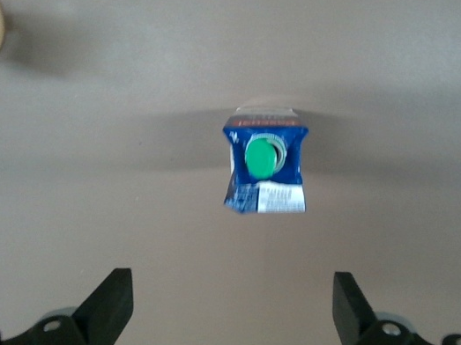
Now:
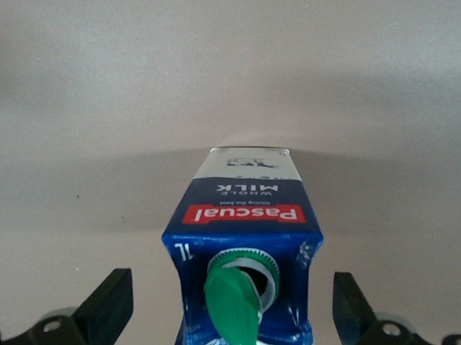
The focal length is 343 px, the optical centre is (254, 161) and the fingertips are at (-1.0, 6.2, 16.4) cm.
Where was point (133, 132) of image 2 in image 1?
[181, 96]
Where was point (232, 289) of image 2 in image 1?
[261, 146]
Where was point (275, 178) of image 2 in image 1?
[282, 114]
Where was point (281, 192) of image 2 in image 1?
[286, 118]
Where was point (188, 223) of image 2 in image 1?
[235, 126]
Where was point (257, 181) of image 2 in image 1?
[272, 115]
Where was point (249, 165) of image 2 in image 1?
[265, 111]
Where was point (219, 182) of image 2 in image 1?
[248, 115]
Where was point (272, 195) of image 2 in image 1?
[281, 119]
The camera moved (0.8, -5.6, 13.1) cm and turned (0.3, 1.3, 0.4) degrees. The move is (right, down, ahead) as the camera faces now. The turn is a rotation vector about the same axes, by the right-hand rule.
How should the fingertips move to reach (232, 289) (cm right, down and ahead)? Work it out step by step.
Same point in image 1: (261, 146)
Lens distortion: small
Without the rotation = (261, 146) rotated by (-0.3, -1.3, -0.4) degrees = (253, 148)
Parallax in y = 148 - 289 = -141 px
Pixels from centre = 148 - 161 = -13 px
Depth = (focal length · move down - pixels from centre · move ahead) / parallax = (343 · (-5.6) - (-13) · 13.1) / (-141) = (-1920.8 - (-170.3)) / (-141) = -1750.5 / (-141) = 12.4 cm
Right of the camera = (x - centre x) · depth / focal length = (232 - 254) · 12.4 / 343 = -0.8 cm
Down from the camera = (y - centre y) · depth / focal length = (289 - 161) · 12.4 / 343 = 4.6 cm
Offset = (right, down, depth) - fingertips = (-0.8, 4.6, 12.4) - (-1.0, 6.2, 16.4) = (0.2, -1.6, -4.0) cm
Between the fingers? no
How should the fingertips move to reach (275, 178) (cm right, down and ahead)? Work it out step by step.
Same point in image 1: (282, 114)
Lens distortion: small
Without the rotation = (282, 114) rotated by (-0.3, -1.3, -0.4) degrees = (274, 116)
Parallax in y = 116 - 178 = -62 px
Pixels from centre = 116 - 161 = -45 px
Depth = (focal length · move down - pixels from centre · move ahead) / parallax = (343 · (-5.6) - (-45) · 13.1) / (-62) = (-1920.8 - (-589.5)) / (-62) = -1331.3 / (-62) = 21.5 cm
Right of the camera = (x - centre x) · depth / focal length = (275 - 254) · 21.5 / 343 = 1.3 cm
Down from the camera = (y - centre y) · depth / focal length = (178 - 161) · 21.5 / 343 = 1.1 cm
Offset = (right, down, depth) - fingertips = (1.3, 1.1, 21.5) - (-1.0, 6.2, 16.4) = (2.3, -5.1, 5.1) cm
Between the fingers? no
